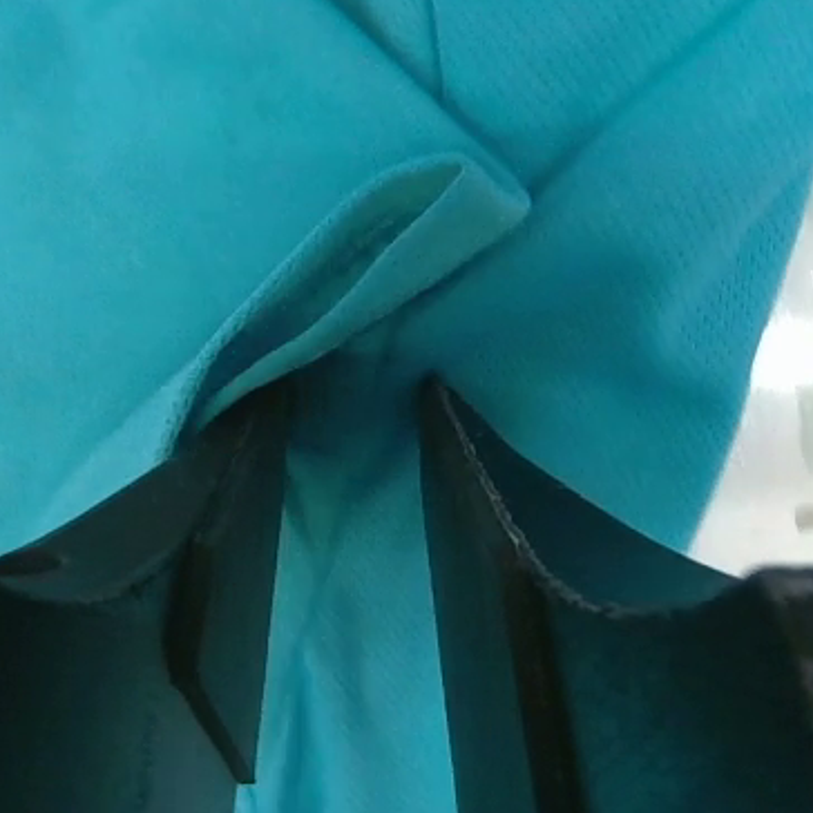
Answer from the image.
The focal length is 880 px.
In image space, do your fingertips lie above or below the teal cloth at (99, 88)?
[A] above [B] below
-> B
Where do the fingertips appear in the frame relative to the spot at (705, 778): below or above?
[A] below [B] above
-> B
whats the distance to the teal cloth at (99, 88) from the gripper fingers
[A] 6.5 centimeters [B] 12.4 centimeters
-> A
